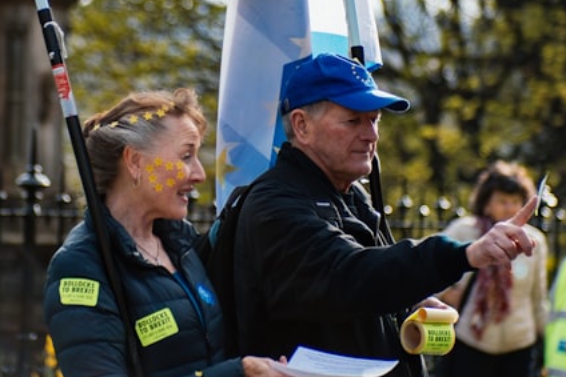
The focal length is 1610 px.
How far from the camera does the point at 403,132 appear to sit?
1740 cm

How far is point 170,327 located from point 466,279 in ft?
14.5

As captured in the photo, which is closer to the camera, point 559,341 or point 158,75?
point 559,341

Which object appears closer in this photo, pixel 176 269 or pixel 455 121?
pixel 176 269

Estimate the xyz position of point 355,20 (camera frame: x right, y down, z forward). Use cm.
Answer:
(22, -50, 480)

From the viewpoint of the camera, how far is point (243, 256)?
3.84m

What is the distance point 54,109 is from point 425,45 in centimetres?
610

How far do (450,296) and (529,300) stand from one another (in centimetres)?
39

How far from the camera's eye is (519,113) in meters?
17.0

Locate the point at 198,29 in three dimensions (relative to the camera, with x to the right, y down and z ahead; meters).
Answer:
(-0.97, -1.81, 18.34)

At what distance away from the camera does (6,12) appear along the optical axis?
40.3 ft

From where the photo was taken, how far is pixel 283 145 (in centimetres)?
395

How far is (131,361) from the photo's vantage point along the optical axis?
3.56 m

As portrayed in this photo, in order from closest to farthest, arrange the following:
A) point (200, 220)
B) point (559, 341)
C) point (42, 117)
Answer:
point (559, 341), point (200, 220), point (42, 117)

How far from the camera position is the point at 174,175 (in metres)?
3.77

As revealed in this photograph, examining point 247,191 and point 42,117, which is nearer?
point 247,191

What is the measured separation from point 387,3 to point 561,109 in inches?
85.3

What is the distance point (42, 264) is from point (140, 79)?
8299 millimetres

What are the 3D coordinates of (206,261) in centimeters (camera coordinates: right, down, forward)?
(-19, 18, 408)

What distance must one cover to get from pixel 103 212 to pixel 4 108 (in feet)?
29.1

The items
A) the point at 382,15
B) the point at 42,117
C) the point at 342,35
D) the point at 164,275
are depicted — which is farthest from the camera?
the point at 382,15

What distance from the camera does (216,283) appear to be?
3969 mm

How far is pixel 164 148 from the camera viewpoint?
3784 mm
